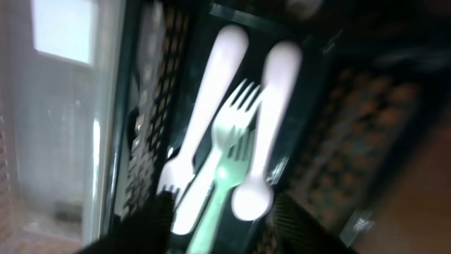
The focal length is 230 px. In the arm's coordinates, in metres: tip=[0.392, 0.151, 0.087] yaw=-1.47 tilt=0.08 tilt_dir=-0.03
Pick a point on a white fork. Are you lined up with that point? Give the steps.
White fork: pixel (234, 117)
Going straight down, the gripper lands at: (222, 131)
Error right in the image ≈ 0.008 m
Error up in the image ≈ 0.011 m
Image right, in the arm's axes = (cos(yaw), sin(yaw)) = (cos(-1.47), sin(-1.47)) = (0.101, -0.995)
Image up, in the arm's axes = (-sin(yaw), cos(yaw)) = (0.995, 0.101)
Move = error right · image right + error up · image up = 0.008 · (0.101, -0.995) + 0.011 · (0.995, 0.101) = (0.012, -0.007) m
Target = tip + move = (0.392, 0.151) + (0.012, -0.007) = (0.404, 0.144) m
Distance to move = √(0.012² + (-0.007)²) = 0.014 m
Lined up (within 0.02 m)? 0.014 < 0.02, so yes
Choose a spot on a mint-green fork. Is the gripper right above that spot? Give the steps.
Mint-green fork: pixel (230, 172)
Going straight down, the gripper lands at: (222, 131)
Error right in the image ≈ 0.006 m
Error up in the image ≈ -0.036 m
Image right, in the arm's axes = (cos(yaw), sin(yaw)) = (cos(-1.47), sin(-1.47)) = (0.101, -0.995)
Image up, in the arm's axes = (-sin(yaw), cos(yaw)) = (0.995, 0.101)
Move = error right · image right + error up · image up = 0.006 · (0.101, -0.995) + (-0.036) · (0.995, 0.101) = (-0.035, -0.010) m
Target = tip + move = (0.392, 0.151) + (-0.035, -0.010) = (0.357, 0.141) m
Distance to move = √((-0.035)² + (-0.010)²) = 0.036 m
Lined up (within 0.02 m)? 0.036 ≥ 0.02, so no
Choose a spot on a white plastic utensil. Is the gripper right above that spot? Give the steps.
White plastic utensil: pixel (252, 194)
Going straight down, the gripper lands at: (222, 131)
Error right in the image ≈ 0.026 m
Error up in the image ≈ -0.059 m
Image right, in the arm's axes = (cos(yaw), sin(yaw)) = (cos(-1.47), sin(-1.47)) = (0.101, -0.995)
Image up, in the arm's axes = (-sin(yaw), cos(yaw)) = (0.995, 0.101)
Move = error right · image right + error up · image up = 0.026 · (0.101, -0.995) + (-0.059) · (0.995, 0.101) = (-0.056, -0.032) m
Target = tip + move = (0.392, 0.151) + (-0.056, -0.032) = (0.336, 0.119) m
Distance to move = √((-0.056)² + (-0.032)²) = 0.064 m
Lined up (within 0.02 m)? 0.064 ≥ 0.02, so no
